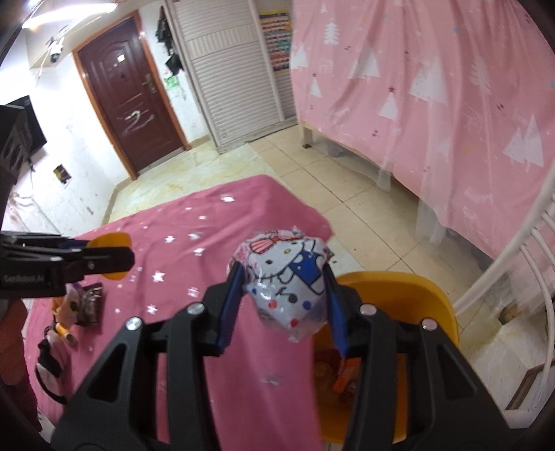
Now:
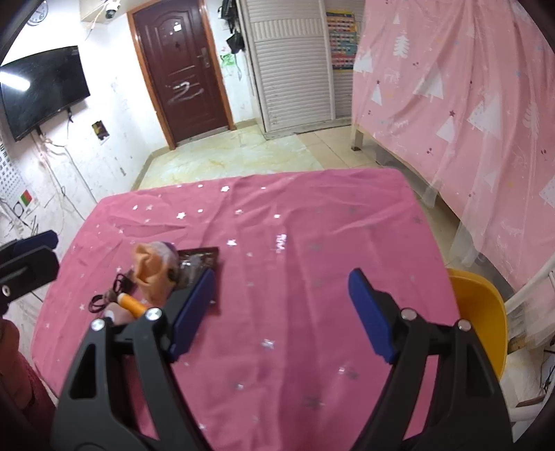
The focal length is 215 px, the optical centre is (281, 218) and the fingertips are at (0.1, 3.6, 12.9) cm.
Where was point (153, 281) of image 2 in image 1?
[59, 311]
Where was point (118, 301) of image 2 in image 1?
[55, 328]
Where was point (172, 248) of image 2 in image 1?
[77, 286]
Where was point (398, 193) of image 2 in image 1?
[249, 203]
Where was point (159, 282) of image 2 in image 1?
[62, 312]
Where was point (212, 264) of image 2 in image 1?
[99, 296]
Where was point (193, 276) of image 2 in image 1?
[86, 306]
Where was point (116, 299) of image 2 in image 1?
[55, 327]
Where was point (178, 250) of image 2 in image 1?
[83, 287]
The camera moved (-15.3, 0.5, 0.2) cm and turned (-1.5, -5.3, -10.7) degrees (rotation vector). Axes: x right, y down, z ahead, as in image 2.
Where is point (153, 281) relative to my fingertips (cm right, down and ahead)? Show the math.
In image 1: (59, 311)
Lens distortion: too large to triangulate
Estimated depth ~ 14.5 cm
Right of the camera ~ -10.4 cm
Down from the camera ~ 5.1 cm
From the fingertips = (right, down, depth) - fingertips = (-10.4, 5.1, 14.5) - (0.1, 3.6, 12.9) = (-10.5, 1.5, 1.6) cm
Between the fingers? no
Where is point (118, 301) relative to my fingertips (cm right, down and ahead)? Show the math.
In image 1: (55, 328)
Lens distortion: too large to triangulate
Estimated depth ~ 16.1 cm
Right of the camera ~ -16.9 cm
Down from the camera ~ 8.6 cm
From the fingertips = (right, down, depth) - fingertips = (-16.9, 8.6, 16.1) - (0.1, 3.6, 12.9) = (-17.0, 5.0, 3.2) cm
Between the fingers? no
